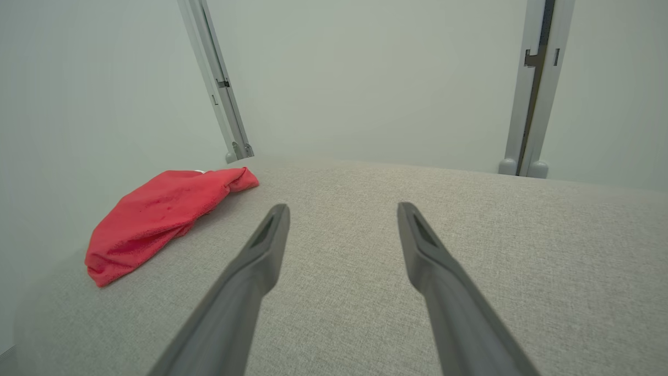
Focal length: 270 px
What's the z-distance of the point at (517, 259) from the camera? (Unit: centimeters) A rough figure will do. The point at (517, 259) sits about 25 cm away.
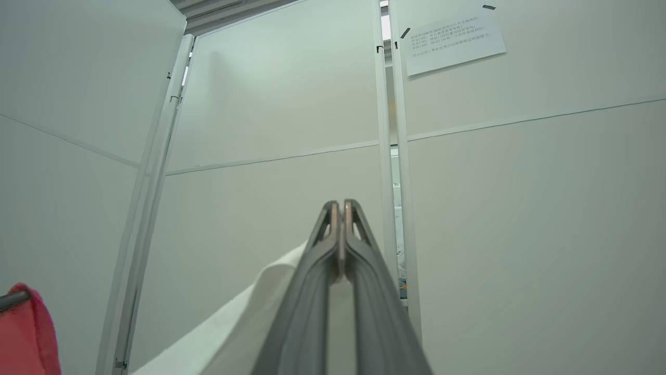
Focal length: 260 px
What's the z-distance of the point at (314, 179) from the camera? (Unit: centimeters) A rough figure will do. The point at (314, 179) sits about 87 cm away.
